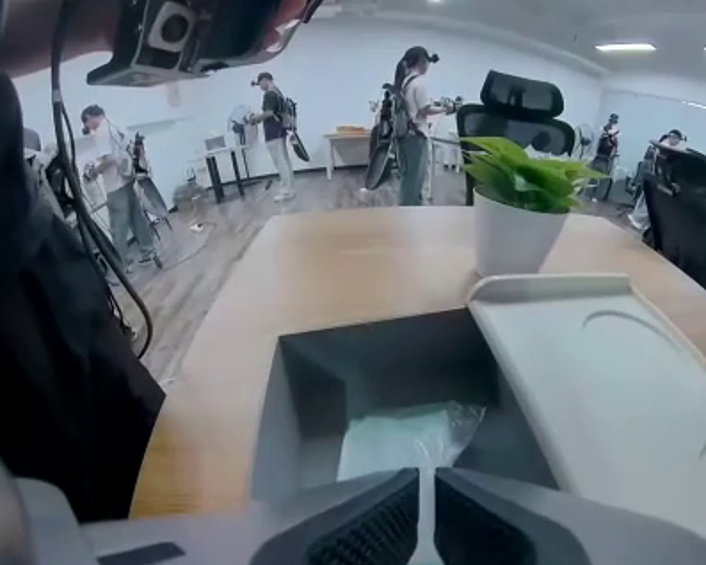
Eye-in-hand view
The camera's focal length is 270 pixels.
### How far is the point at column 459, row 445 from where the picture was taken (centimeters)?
The distance between the lens and the point at column 459, row 445 is 14.0 centimeters.

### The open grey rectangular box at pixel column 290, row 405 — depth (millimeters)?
The camera is separated from the open grey rectangular box at pixel column 290, row 405 by 169 millimeters.

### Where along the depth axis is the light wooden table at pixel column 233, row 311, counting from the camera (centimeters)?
The distance between the lens and the light wooden table at pixel column 233, row 311 is 30.8 centimeters.

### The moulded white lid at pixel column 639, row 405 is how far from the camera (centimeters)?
From where the picture was taken, the moulded white lid at pixel column 639, row 405 is about 7.3 centimeters away.

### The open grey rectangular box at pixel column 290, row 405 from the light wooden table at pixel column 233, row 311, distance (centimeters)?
The light wooden table at pixel column 233, row 311 lies at a distance from the open grey rectangular box at pixel column 290, row 405 of about 17.4 centimeters.

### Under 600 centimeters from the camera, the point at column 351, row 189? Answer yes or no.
yes

